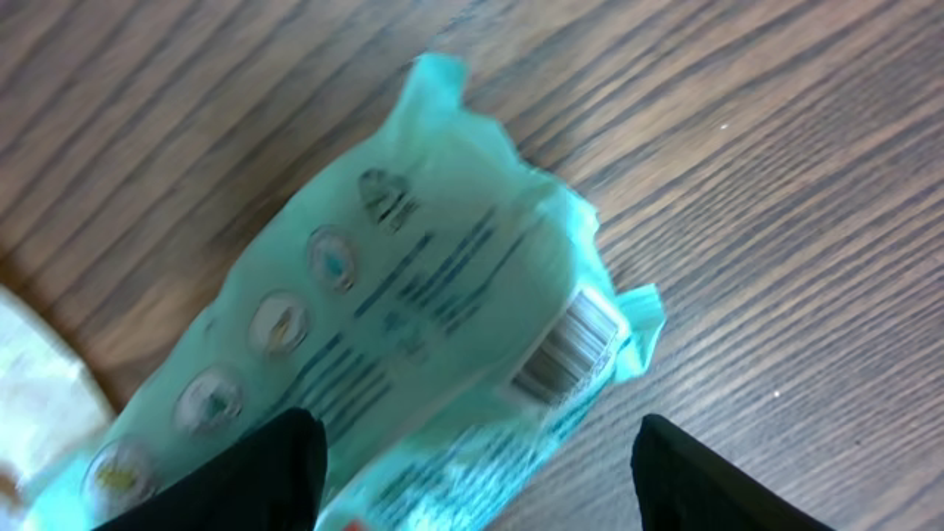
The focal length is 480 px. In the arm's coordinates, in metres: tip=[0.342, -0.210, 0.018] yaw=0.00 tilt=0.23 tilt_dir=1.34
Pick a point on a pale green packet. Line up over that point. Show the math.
Pale green packet: pixel (418, 314)
Spot straight below the gripper: (468, 436)
Offset right in the image: about -0.010 m
Offset up in the image: about 0.023 m
Image right, in the arm's axes = (cos(yaw), sin(yaw)) = (cos(0.00), sin(0.00)) = (1.000, 0.000)
Image up, in the arm's axes = (-sin(yaw), cos(yaw)) = (0.000, 1.000)
Move = offset right * image right + offset up * image up = -0.010 * (1.000, 0.000) + 0.023 * (0.000, 1.000) = (-0.010, 0.023) m
Goal = tip + move = (0.342, -0.210) + (-0.010, 0.023) = (0.332, -0.187) m
Length of the move = sqrt((-0.010)^2 + 0.023^2) = 0.025 m
Lined up to begin with (within 0.02 m)? 0.025 >= 0.02, so no
